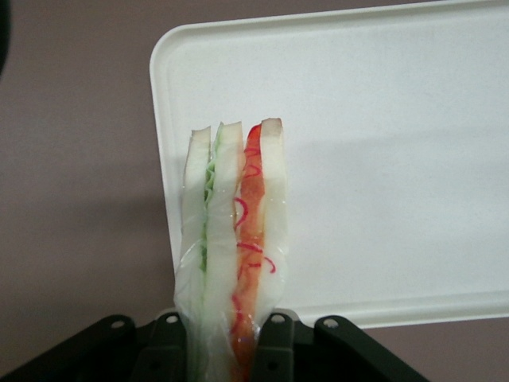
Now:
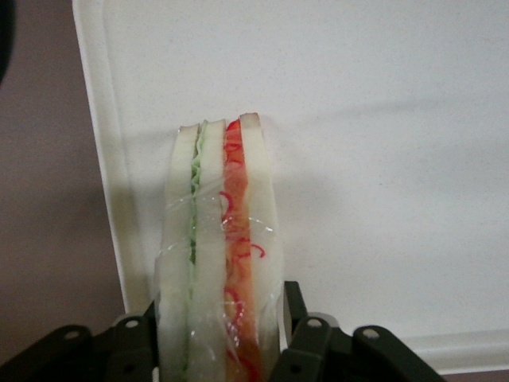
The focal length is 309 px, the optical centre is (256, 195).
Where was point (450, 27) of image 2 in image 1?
[403, 85]
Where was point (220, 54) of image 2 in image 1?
[246, 99]
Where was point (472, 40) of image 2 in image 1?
[417, 94]
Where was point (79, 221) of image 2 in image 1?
[141, 214]
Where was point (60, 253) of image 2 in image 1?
[126, 236]
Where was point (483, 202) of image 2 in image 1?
[427, 204]
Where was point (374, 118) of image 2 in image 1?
[351, 144]
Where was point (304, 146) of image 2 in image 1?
[303, 163]
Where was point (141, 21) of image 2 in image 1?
[193, 75]
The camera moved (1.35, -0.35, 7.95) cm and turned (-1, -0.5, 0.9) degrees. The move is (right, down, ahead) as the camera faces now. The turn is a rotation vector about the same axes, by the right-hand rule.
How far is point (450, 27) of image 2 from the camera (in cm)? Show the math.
In image 1: (403, 85)
Lens distortion: small
With the camera's turn undone = (403, 85) rotated by (1, 0.5, -0.9) degrees = (405, 76)
Shift in y = 76 - 27 = 49 px
Pixels from centre = 76 - 195 = -119 px
Depth = (focal length * move down - pixels from centre * move ahead) / shift = (309 * (-0.35) - (-119) * 7.95) / 49 = (-108.15 - (-946.05)) / 49 = 837.9 / 49 = 17.1 cm
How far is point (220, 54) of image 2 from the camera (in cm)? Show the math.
In image 1: (246, 99)
Lens distortion: small
With the camera's turn undone = (246, 99) rotated by (1, 0.5, -0.9) degrees = (247, 93)
Shift in y = 93 - 54 = 39 px
Pixels from centre = 93 - 195 = -102 px
Depth = (focal length * move down - pixels from centre * move ahead) / shift = (309 * (-0.35) - (-102) * 7.95) / 39 = (-108.15 - (-810.9)) / 39 = 702.75 / 39 = 18.0 cm
